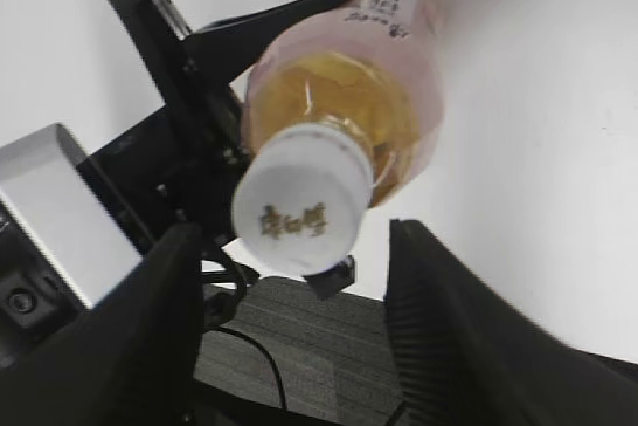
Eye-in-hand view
what's the side-to-side gap from the fingers to the cap
In centimeters, please.
Right: 0.2 cm
what's the side-to-side gap from the fingers to the bottle
In centimeters, please.
Right: 1.4 cm
If the hand keeps moving straight where it points, how far until the fingertips are level with the bottle?
[A] 4.4 cm
[B] 6.6 cm
[A] 4.4 cm
wrist camera: gripper needs up or down to point at the bottle?
[A] up
[B] down
[A] up
How far ahead of the fingertips is the cap, measured along the gripper's pointing direction? In centimeters, please.
1.1 cm
